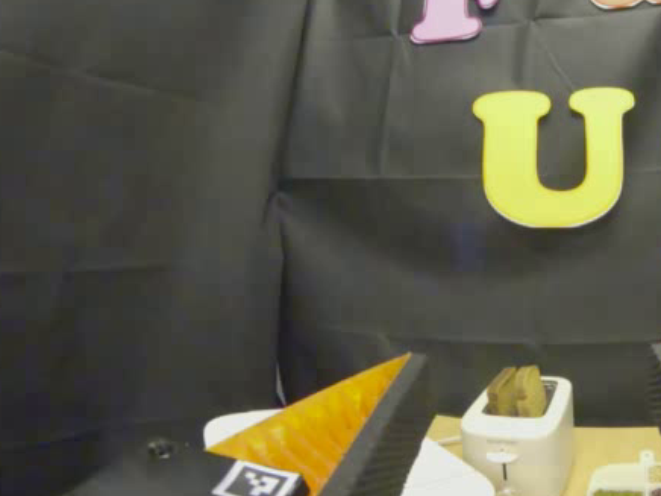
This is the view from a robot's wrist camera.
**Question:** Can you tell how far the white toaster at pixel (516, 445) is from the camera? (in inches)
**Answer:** 22.4 in

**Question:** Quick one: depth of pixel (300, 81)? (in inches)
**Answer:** 50.9 in

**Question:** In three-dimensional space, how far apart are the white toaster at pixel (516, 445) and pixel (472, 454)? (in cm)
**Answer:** 7.4 cm

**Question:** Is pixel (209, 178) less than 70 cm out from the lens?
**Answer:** no

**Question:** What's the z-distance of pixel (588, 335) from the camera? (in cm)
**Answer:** 86.4 cm

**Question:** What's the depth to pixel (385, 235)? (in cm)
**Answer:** 110.8 cm

